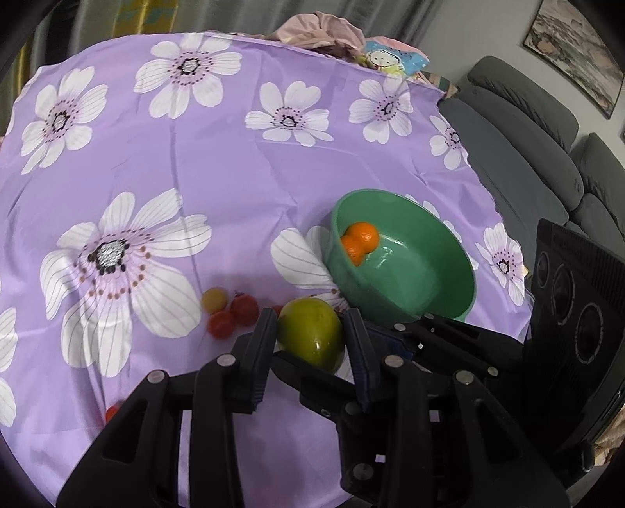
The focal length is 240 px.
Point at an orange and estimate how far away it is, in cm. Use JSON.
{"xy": [363, 231], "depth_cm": 31.1}
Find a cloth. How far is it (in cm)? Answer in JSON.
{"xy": [202, 161], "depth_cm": 35.1}
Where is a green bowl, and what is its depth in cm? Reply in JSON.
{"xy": [420, 270], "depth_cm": 34.6}
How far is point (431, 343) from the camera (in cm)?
11.2
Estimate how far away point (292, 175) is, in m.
0.39
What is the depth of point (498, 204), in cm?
56.6
